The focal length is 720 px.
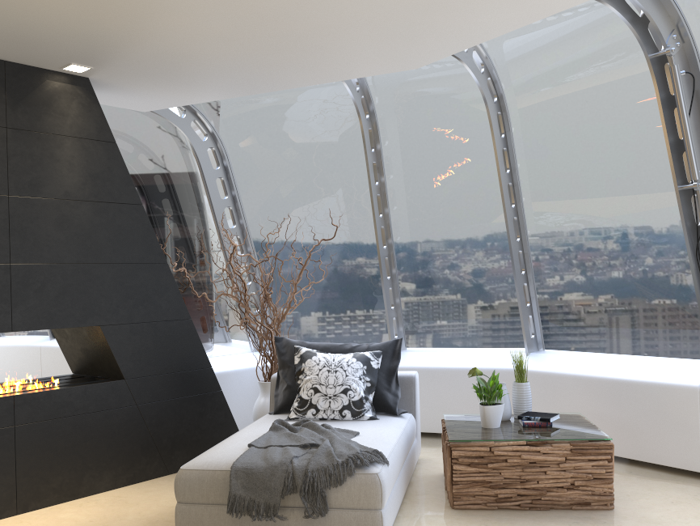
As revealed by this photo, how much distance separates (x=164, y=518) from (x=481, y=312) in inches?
136

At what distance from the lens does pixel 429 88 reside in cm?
609

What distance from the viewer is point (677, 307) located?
17.6ft

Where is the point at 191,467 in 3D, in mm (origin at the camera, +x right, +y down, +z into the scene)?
(-868, 1122, 3902)

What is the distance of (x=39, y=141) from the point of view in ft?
15.4

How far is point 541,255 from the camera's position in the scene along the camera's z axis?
620 centimetres

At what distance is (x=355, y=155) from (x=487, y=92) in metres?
1.39

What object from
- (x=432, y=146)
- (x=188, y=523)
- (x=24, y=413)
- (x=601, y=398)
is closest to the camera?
(x=188, y=523)

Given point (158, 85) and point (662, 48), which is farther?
point (158, 85)

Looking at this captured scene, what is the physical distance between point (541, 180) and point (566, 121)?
549 millimetres

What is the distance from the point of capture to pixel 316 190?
6.83 m

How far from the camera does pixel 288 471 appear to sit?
12.2 feet

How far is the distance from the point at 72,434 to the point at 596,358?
13.1ft

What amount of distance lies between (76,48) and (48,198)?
1.00 metres

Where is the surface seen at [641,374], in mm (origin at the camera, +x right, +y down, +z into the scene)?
(2115, 808, 5261)

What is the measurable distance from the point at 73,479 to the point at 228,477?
1.56 m

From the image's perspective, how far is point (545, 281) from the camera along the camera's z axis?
6.25 metres

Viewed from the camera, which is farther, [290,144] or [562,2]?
[290,144]

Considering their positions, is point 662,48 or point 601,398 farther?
point 601,398

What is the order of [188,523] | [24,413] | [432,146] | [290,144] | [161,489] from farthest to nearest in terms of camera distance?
[290,144], [432,146], [161,489], [24,413], [188,523]

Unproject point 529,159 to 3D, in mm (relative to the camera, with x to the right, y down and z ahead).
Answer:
(1483, -854, 6003)

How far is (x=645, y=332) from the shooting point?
222 inches

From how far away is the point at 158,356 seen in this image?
17.5ft
